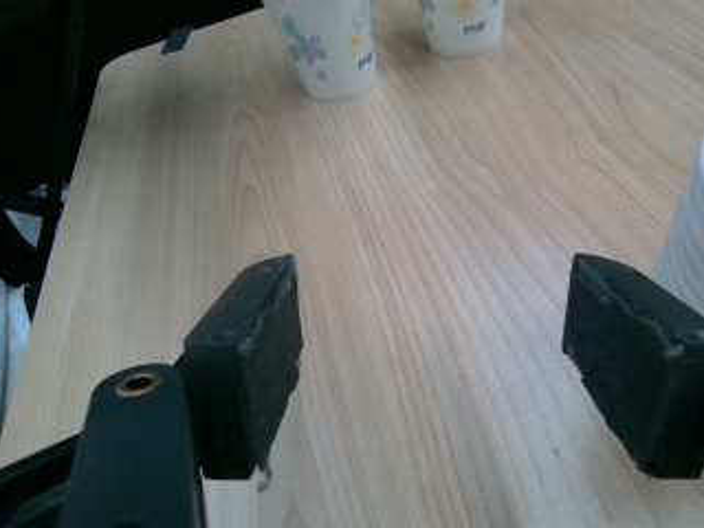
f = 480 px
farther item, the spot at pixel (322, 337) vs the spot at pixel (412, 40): spot at pixel (412, 40)
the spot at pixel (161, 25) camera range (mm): 496
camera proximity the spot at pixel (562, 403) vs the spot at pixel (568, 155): spot at pixel (562, 403)
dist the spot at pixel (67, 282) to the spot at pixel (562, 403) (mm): 265
